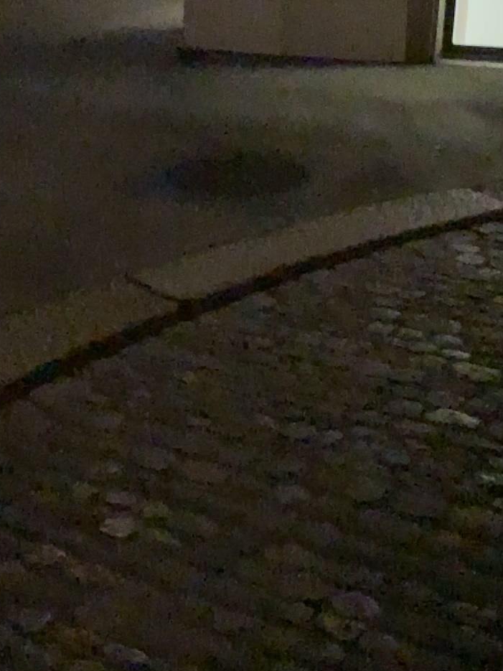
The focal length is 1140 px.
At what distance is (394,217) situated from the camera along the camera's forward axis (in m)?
4.17

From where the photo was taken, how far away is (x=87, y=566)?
229 cm

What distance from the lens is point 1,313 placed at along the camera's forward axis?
335 centimetres

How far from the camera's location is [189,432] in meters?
2.78

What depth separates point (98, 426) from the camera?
2.81 metres

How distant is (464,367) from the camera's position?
3059 mm

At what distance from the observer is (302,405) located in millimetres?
2891

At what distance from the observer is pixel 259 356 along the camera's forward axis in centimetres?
316

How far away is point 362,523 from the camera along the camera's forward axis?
240cm

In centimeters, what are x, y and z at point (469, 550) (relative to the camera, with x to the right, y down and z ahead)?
(44, 43, 230)

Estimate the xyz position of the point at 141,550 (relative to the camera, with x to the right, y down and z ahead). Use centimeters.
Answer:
(-22, 43, 233)

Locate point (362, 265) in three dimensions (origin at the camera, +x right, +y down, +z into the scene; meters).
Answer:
(0.37, -0.23, 3.77)
